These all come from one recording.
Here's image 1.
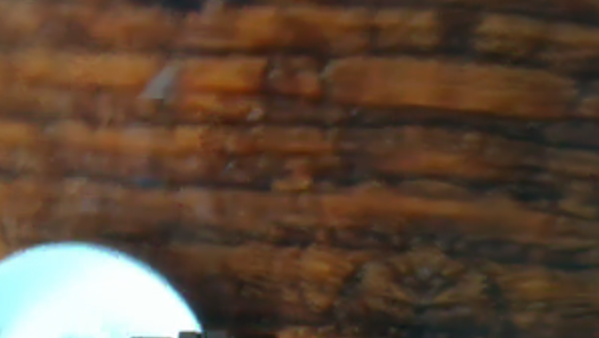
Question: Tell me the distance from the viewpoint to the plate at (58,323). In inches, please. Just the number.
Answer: 13.2

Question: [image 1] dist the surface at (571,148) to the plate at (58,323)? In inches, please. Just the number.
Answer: 7.7

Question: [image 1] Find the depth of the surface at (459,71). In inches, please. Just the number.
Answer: 12.8

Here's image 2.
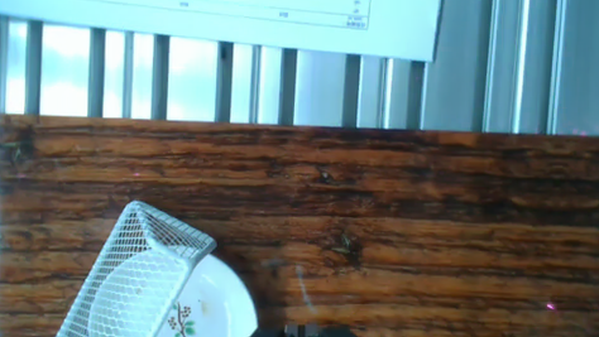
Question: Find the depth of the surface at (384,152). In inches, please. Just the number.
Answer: 14.1

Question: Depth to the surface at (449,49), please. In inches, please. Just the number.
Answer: 13.9

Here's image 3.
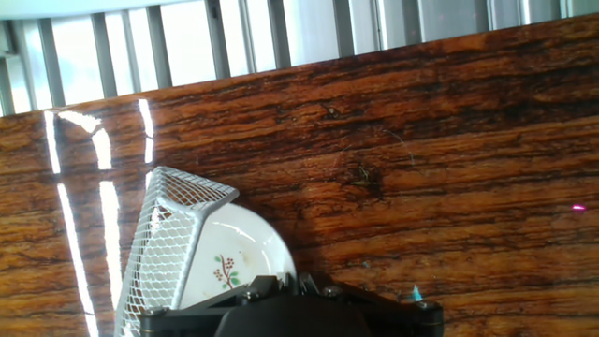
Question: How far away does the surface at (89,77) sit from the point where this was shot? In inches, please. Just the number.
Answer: 11.3

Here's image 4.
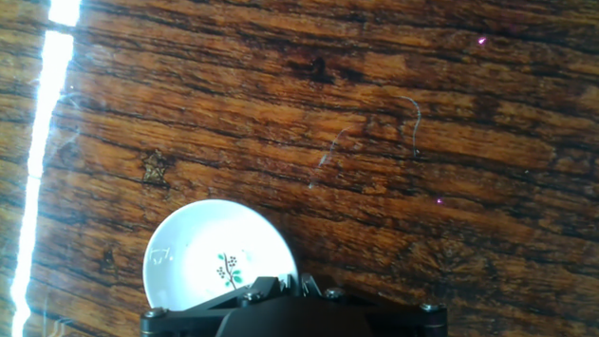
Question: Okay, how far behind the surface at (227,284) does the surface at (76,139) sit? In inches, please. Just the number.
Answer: 2.0

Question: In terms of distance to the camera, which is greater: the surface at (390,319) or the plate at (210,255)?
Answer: plate at (210,255)

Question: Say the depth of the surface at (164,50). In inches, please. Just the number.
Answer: 10.8

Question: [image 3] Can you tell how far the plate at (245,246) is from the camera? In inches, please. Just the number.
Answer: 10.2

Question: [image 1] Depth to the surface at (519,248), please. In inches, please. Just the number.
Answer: 13.5

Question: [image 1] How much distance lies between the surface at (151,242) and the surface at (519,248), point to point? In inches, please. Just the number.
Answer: 5.3

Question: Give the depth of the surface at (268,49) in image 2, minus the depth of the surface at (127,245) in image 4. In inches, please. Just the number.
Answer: 2.4

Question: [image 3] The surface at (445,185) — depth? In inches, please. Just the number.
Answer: 10.1

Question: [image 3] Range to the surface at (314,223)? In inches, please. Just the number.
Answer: 10.8

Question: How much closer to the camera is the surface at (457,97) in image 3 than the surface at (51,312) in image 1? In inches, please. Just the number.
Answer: 3.2

